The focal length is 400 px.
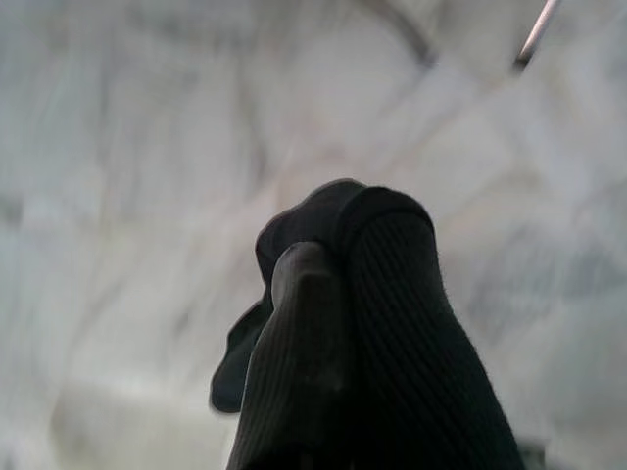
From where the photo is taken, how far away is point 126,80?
0.885 m

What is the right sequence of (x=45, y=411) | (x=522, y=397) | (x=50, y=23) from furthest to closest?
(x=50, y=23) > (x=45, y=411) > (x=522, y=397)

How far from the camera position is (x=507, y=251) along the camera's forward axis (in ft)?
2.188

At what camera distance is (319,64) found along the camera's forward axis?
84.6 centimetres

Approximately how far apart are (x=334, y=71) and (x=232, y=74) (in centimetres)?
22.1

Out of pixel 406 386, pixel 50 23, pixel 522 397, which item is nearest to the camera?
pixel 406 386

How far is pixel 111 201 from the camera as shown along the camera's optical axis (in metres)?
0.826

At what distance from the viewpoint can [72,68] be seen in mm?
916

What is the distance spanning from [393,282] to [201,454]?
706 mm

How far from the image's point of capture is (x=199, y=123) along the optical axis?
83.8cm

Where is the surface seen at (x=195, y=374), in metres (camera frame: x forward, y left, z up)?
(0.691, 0.210, -0.244)

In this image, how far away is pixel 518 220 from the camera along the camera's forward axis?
26.76 inches

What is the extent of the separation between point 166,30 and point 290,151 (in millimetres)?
434

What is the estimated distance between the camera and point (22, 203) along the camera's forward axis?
0.852 metres

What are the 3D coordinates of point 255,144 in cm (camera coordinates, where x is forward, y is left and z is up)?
(81.2, 12.4, 18.3)

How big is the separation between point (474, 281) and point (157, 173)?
2.128 feet

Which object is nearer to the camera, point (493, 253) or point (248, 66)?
point (493, 253)

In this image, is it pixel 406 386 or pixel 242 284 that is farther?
pixel 242 284

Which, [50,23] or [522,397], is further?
[50,23]

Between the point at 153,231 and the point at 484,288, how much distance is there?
628mm

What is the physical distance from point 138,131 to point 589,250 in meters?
0.889

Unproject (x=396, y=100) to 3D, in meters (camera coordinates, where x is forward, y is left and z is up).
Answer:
(0.801, -0.162, 0.270)

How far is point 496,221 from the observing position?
0.684 meters
